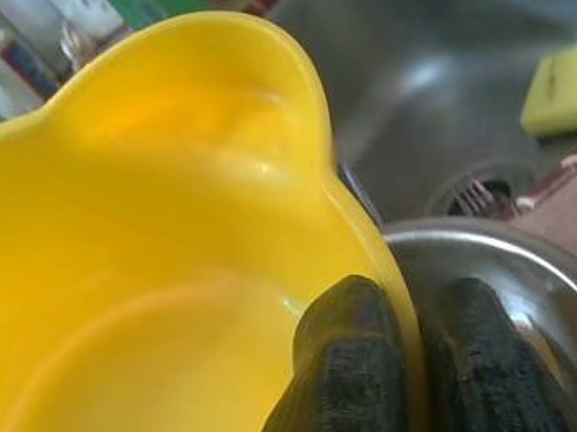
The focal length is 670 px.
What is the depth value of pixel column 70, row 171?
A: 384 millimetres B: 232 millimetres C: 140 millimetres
C: 140 millimetres
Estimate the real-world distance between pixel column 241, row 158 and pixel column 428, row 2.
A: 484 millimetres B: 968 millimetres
A: 484 millimetres
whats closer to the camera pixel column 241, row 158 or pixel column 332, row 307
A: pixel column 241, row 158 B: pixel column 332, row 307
B: pixel column 332, row 307
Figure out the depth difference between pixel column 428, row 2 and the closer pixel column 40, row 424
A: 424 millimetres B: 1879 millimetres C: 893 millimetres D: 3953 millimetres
A: 424 millimetres
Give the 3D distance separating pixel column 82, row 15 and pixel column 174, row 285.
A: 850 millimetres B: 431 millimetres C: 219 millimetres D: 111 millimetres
A: 850 millimetres
